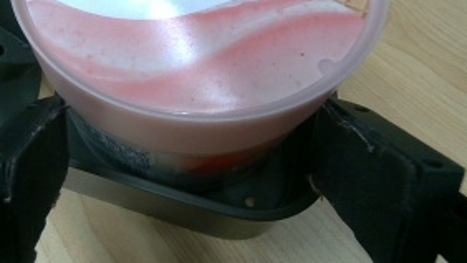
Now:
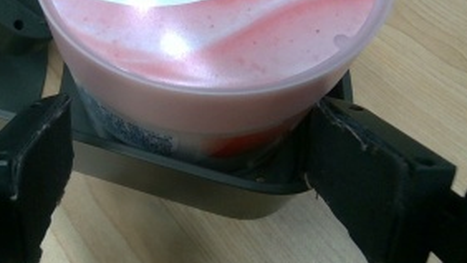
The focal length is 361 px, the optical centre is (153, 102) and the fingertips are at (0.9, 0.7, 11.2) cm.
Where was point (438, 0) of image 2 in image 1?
[448, 22]
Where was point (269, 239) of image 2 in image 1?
[259, 259]
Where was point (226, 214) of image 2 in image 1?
[215, 233]
